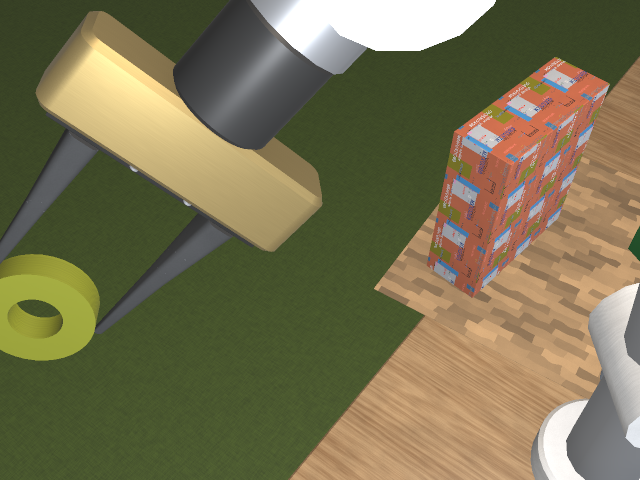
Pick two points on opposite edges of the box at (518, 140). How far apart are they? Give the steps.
Real span ≈ 25.7 cm
Edges: (461, 290), (550, 60)
Span in the image = √((550 − 461)² + (290 − 60)²) = 247 px
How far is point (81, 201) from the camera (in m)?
1.809
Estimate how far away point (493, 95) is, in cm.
212.1
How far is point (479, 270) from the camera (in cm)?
77.4
